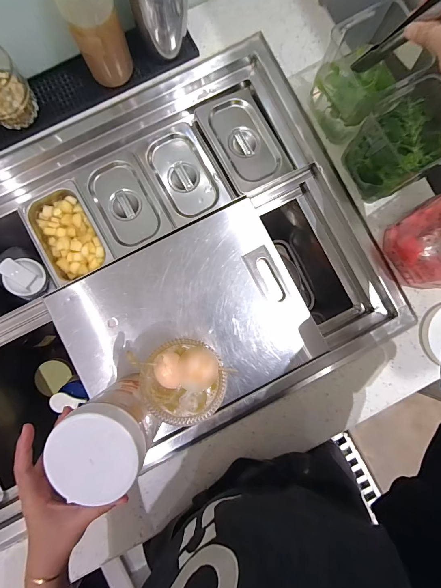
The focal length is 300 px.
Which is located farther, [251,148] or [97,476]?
[251,148]

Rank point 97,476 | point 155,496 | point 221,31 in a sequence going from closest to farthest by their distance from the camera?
1. point 97,476
2. point 155,496
3. point 221,31

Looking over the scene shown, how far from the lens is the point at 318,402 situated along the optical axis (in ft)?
1.504

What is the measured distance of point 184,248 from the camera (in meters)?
0.465

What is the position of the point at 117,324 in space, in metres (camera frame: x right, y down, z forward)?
(-0.155, 0.046, 0.453)

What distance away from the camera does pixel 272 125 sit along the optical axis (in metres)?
0.505

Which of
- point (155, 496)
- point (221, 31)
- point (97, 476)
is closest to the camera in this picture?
point (97, 476)

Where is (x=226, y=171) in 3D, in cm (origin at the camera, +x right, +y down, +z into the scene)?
(1.1, -20.4, 50.5)

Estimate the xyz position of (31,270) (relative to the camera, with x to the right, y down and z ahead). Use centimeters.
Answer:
(-33.2, -4.1, 53.0)

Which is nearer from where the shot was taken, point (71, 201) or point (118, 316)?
point (118, 316)

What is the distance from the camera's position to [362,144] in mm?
424

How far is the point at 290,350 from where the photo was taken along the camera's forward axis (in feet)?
1.501

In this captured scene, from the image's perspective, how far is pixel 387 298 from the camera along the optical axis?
1.547 ft

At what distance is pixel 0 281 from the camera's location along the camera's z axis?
530 mm

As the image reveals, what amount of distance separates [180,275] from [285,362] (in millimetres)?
208

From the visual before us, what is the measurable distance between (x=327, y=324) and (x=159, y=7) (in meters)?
0.505

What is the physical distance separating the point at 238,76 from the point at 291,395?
1.721 ft

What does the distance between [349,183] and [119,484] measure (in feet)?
1.636

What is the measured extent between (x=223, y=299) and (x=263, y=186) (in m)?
0.194

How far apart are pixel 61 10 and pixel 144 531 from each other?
0.691 metres

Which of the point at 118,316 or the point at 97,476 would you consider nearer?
the point at 97,476

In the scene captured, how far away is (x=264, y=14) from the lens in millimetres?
489

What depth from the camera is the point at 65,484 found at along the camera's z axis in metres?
0.286
